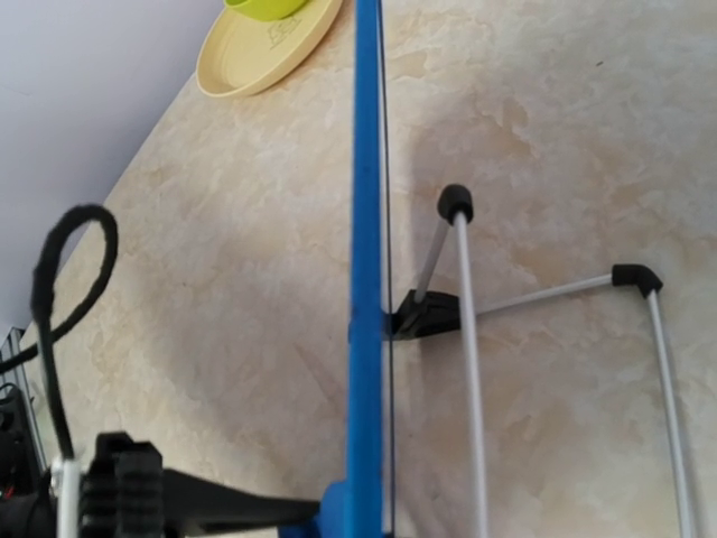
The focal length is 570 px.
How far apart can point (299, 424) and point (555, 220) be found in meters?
0.198

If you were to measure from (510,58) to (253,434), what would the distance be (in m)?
0.306

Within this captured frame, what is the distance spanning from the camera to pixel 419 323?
1.023ft

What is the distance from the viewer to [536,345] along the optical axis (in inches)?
11.08

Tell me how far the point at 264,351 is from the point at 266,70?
295mm

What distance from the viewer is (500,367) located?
0.289 meters

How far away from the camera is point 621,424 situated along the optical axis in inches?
9.49

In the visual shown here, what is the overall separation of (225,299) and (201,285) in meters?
0.041

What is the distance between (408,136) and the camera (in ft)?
1.294

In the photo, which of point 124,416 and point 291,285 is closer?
point 291,285

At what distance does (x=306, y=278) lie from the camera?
0.401 m

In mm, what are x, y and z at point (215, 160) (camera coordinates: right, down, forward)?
(-133, -106, 540)

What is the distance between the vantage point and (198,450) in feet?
1.316

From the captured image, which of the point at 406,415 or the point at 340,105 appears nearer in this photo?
the point at 406,415

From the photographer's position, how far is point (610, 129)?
0.300 meters

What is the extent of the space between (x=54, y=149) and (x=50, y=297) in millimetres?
584

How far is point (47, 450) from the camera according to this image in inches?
21.42

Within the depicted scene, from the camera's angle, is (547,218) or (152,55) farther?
(152,55)

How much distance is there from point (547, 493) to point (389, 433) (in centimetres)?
9.6

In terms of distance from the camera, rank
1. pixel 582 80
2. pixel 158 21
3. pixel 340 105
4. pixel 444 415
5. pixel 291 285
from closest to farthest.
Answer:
pixel 444 415, pixel 582 80, pixel 291 285, pixel 340 105, pixel 158 21

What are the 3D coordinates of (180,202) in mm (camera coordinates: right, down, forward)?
(-171, -67, 551)

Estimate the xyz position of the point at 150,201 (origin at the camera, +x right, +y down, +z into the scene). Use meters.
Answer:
(-0.218, -0.074, 0.593)

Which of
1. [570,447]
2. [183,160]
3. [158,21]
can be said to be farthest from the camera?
[158,21]
